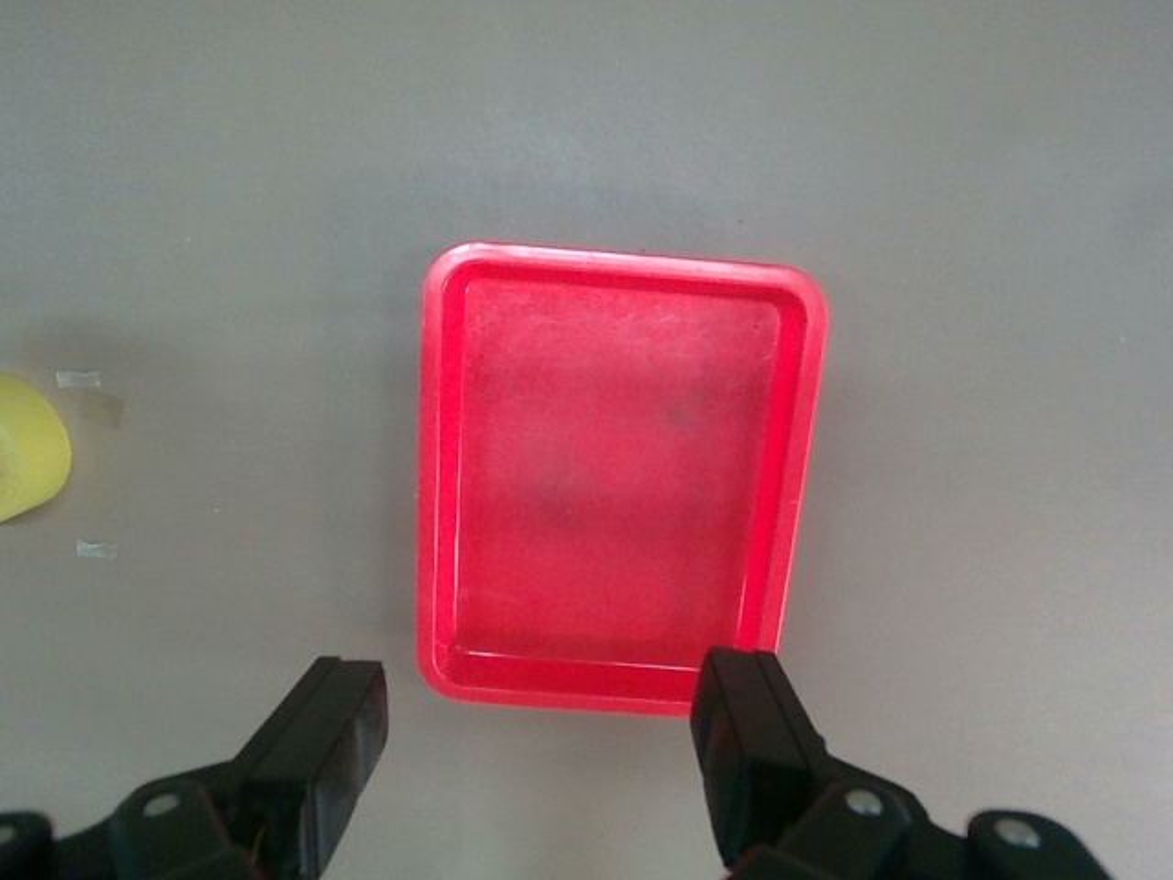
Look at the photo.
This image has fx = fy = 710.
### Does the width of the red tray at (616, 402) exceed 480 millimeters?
no

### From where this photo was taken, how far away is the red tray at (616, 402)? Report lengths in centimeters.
50.4 centimeters

